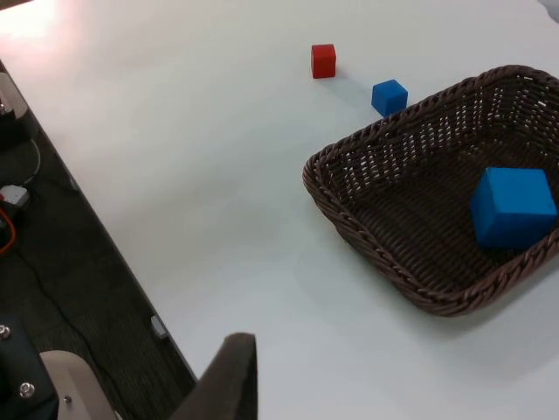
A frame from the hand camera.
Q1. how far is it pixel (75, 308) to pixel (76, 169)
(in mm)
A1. 913 millimeters

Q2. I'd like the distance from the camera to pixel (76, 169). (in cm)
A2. 57.7 centimeters

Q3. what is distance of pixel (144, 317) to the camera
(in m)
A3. 1.363 meters

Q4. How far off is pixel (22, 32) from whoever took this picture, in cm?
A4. 77.8 centimeters

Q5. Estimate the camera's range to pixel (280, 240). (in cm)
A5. 50.1 centimeters

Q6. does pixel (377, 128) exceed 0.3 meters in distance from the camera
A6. yes

